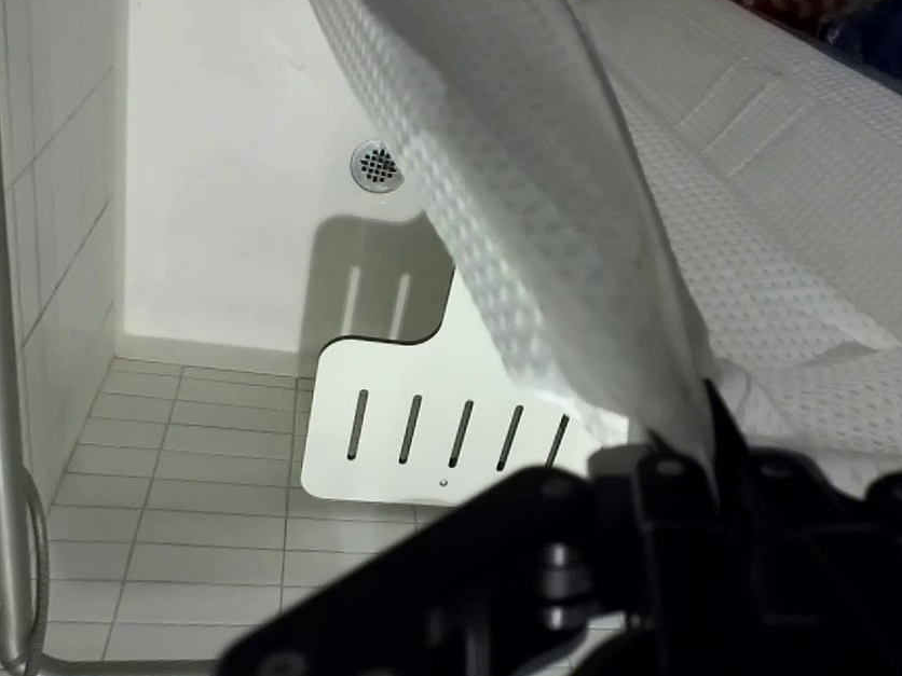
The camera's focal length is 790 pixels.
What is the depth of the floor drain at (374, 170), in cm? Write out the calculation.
True span ≈ 10.4 cm
Endpoints: (360, 146), (387, 192)
Span in the image = √((387 - 360)² + (192 - 146)²) = 53 px
Depth = focal length × true span / span in the image = 790 × 10.4 / 53 = 155.0 cm
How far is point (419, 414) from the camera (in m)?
1.342
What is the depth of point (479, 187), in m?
0.161
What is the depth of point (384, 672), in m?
0.084
